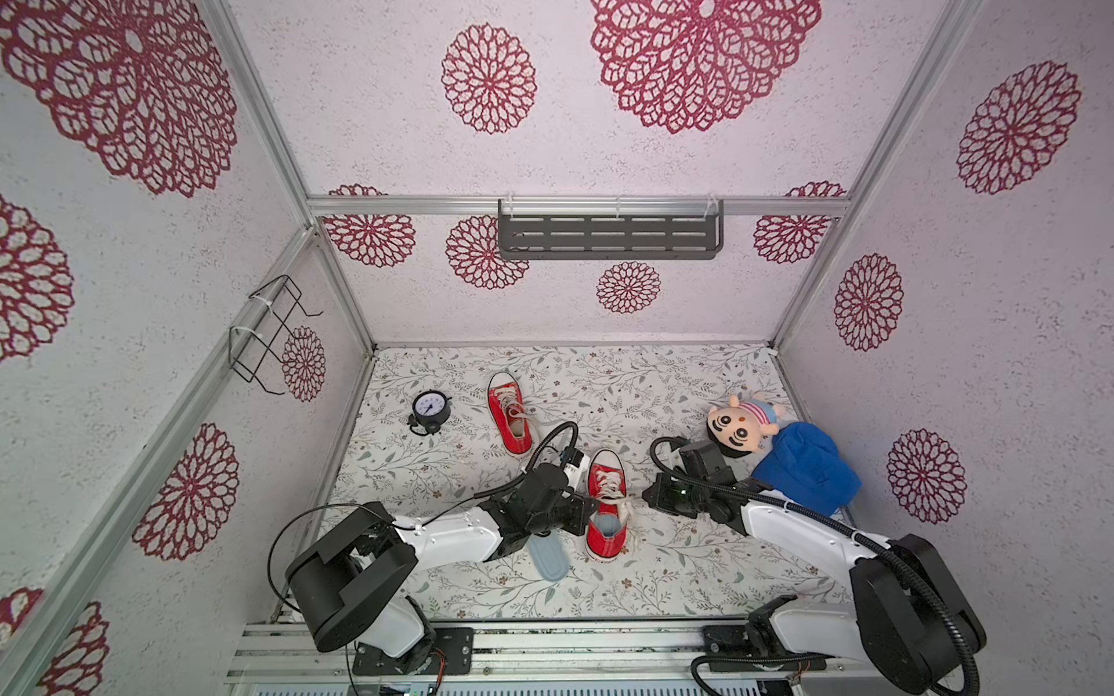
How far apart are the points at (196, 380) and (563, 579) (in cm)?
70.6
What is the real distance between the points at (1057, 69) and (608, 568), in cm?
100.7
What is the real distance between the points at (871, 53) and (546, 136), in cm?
58.4
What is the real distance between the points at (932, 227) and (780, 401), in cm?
48.1
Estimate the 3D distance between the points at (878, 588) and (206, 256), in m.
1.007
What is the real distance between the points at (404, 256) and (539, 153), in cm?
41.6
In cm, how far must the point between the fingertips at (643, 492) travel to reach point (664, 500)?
10.7
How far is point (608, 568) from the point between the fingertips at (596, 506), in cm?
12.4
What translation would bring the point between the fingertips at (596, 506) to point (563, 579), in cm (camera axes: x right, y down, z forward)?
-6.5, 13.4, -2.2
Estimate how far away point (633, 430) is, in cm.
105.5
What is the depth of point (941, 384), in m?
0.762
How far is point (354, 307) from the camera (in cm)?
115.4
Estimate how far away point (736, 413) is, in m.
0.987
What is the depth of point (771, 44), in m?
0.744
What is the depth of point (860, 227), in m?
0.958
